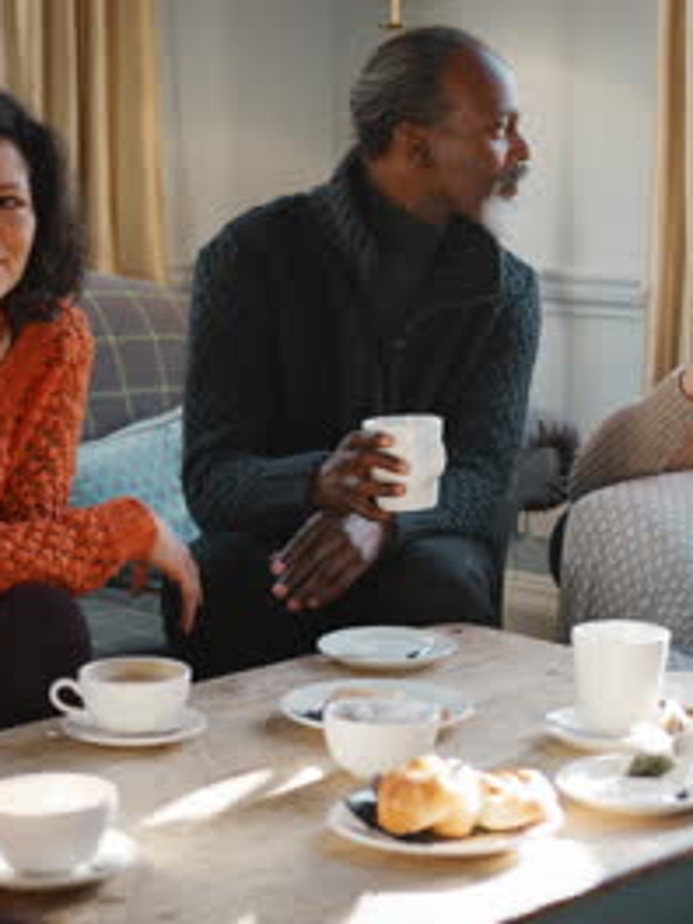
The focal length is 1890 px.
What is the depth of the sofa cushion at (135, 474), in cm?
304.5
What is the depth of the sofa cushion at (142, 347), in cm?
326.6
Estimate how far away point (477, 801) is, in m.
1.566
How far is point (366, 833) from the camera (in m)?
1.550
